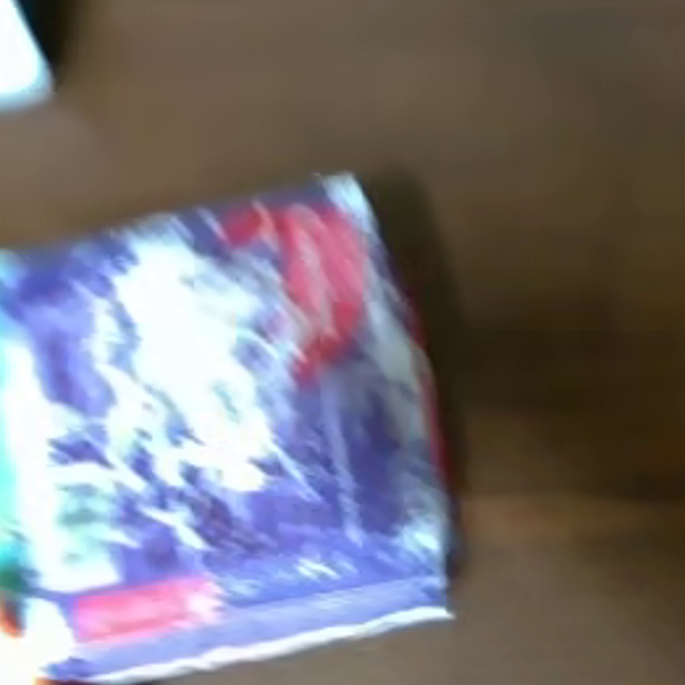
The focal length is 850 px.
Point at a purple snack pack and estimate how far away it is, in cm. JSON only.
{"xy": [234, 513], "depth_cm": 22.3}
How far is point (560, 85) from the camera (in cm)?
31.2
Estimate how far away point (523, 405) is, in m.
0.279
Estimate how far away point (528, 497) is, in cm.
27.0
